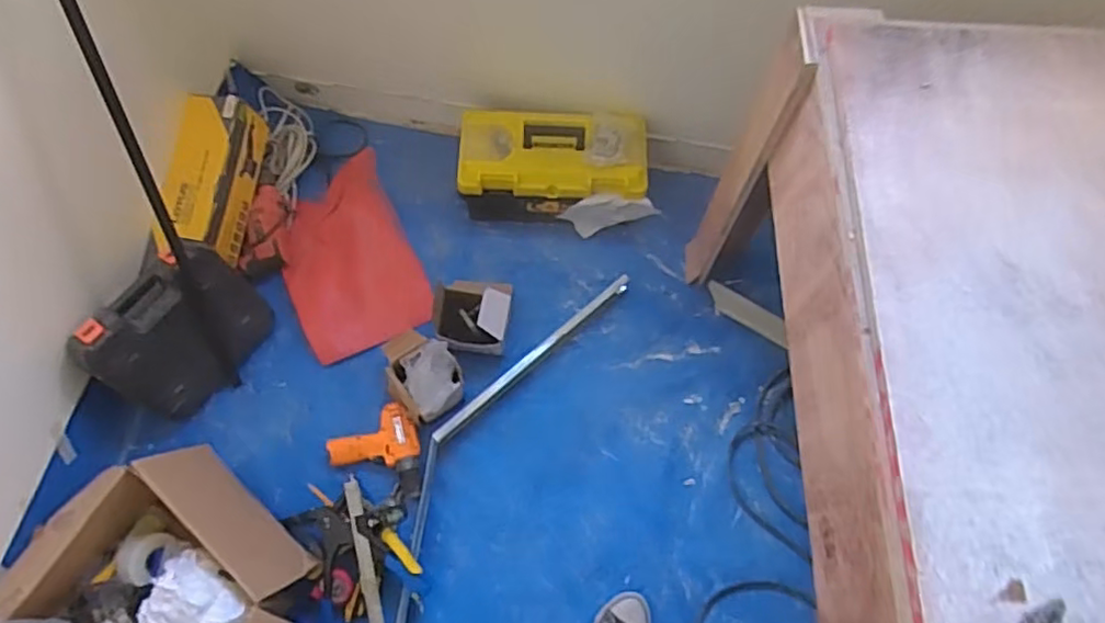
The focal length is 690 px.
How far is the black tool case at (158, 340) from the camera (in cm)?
133.3
